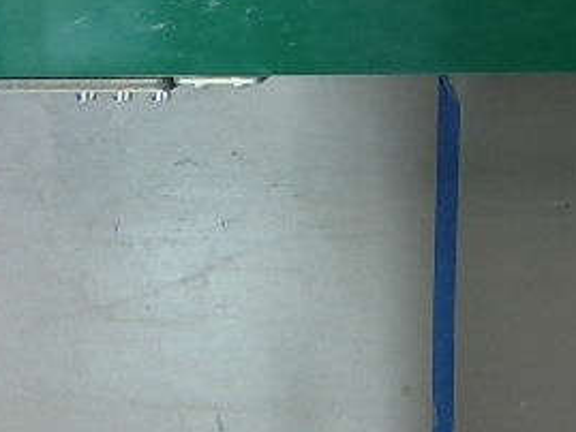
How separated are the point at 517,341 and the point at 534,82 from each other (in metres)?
0.121

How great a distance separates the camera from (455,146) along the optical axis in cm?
43.9

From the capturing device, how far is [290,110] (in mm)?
442

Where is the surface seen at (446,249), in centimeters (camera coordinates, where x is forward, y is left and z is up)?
(45.2, -7.2, -1.5)

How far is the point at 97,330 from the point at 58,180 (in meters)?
0.072

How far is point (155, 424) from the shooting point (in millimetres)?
488

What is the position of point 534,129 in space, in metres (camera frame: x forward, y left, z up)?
(0.433, -0.110, 0.038)

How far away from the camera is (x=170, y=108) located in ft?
1.467

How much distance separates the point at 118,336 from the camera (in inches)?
18.82

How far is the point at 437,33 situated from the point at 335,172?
107 millimetres

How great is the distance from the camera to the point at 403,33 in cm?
35.9

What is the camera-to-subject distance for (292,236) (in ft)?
1.501

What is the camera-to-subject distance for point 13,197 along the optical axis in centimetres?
46.5

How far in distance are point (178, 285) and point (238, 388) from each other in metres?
0.057

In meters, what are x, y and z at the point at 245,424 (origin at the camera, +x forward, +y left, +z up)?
(0.484, 0.019, -0.097)

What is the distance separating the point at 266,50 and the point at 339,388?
0.181 meters

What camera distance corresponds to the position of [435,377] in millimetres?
468

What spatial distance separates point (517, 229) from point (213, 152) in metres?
0.142
